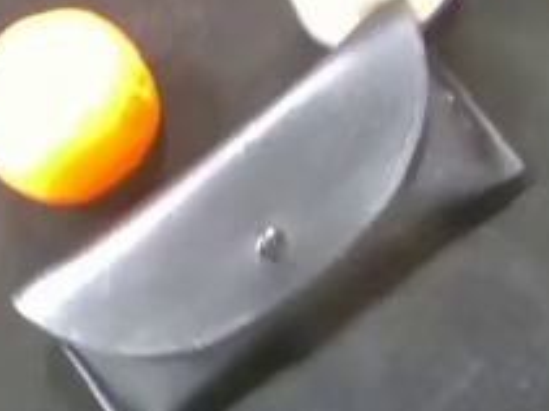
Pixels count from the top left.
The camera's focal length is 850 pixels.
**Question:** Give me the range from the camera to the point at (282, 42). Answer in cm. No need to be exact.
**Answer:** Looks like 36 cm.

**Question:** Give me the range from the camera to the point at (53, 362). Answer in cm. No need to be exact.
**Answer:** Looks like 32 cm.

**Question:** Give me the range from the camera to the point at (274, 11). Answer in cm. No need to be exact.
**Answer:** Looks like 37 cm.

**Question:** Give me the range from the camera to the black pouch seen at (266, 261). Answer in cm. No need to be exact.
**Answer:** Looks like 28 cm.

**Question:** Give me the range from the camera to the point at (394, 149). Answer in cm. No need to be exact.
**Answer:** Looks like 28 cm.

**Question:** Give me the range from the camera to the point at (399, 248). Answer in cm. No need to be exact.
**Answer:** Looks like 28 cm.

